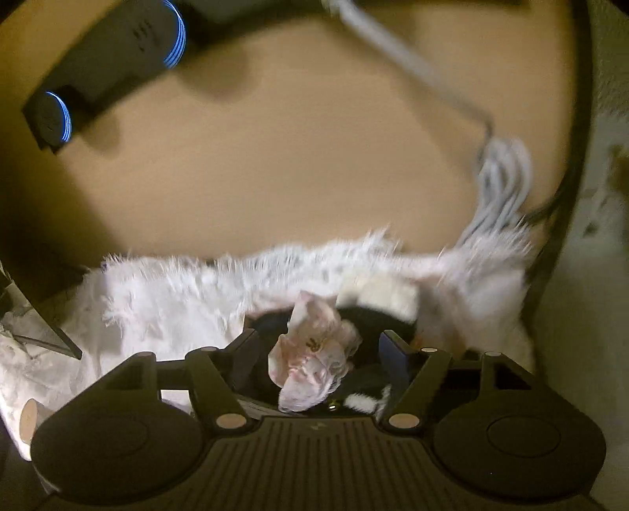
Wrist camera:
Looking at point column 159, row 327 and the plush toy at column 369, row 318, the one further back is point column 159, row 327.
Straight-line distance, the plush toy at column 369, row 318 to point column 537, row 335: 16.4 centimetres.
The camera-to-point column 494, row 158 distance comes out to 20.1 centimetres.
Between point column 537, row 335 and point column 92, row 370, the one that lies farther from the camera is point column 92, row 370.
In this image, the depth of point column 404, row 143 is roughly 22.2 centimetres.
